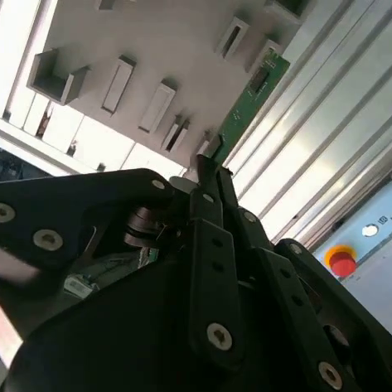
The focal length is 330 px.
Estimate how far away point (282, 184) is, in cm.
39.2
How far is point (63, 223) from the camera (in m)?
0.081
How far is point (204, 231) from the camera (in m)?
0.097
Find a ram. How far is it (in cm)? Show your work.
Pixel: (248, 98)
Endpoints: (214, 158), (280, 55)
Span in pixels = √((280 - 214)² + (158 - 55)²) = 122 px
Physical span ≈ 5.7 cm
Depth = focal length × physical span / span in pixels = 330 × 5.7 / 122 = 15.4 cm
